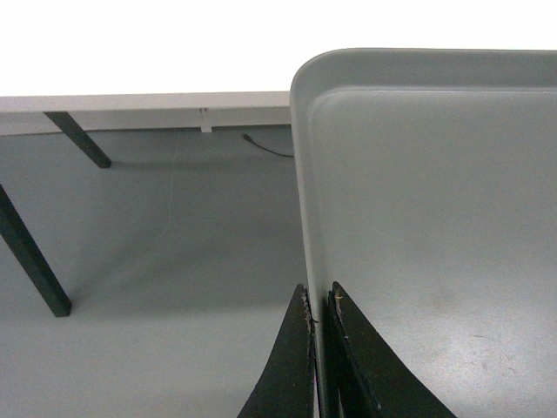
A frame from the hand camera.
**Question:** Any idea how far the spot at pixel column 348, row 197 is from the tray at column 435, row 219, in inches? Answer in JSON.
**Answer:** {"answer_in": 1.2}

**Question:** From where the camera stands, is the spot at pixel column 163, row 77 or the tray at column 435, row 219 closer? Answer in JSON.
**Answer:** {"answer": "tray at column 435, row 219"}

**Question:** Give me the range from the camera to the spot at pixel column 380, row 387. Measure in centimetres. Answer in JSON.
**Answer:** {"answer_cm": 6.3}

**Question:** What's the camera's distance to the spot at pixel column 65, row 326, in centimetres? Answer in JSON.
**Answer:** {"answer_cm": 96.1}

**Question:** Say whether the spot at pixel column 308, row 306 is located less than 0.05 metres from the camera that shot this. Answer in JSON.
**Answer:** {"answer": false}

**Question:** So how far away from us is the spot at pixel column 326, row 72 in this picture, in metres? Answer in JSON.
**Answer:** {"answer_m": 0.150}

